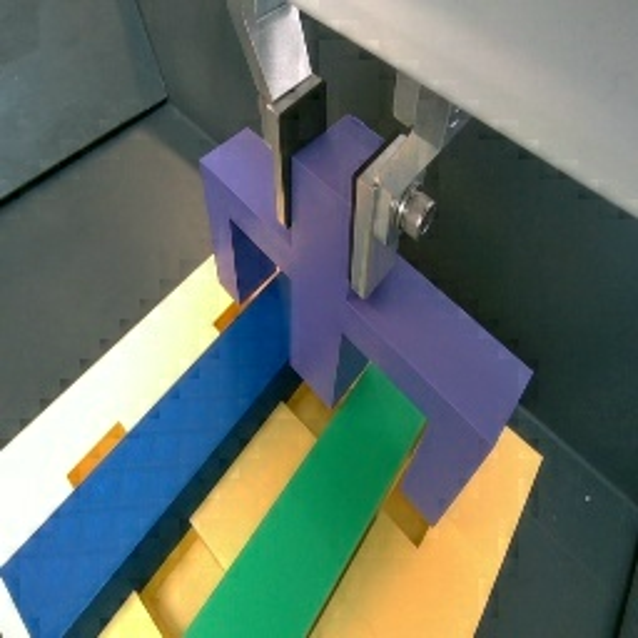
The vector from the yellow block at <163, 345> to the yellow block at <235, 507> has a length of 92 mm.
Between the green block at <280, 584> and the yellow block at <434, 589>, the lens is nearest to the green block.
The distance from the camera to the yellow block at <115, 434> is 223 mm.
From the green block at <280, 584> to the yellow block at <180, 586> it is 77 mm.
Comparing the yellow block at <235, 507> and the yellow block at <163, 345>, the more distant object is the yellow block at <163, 345>.
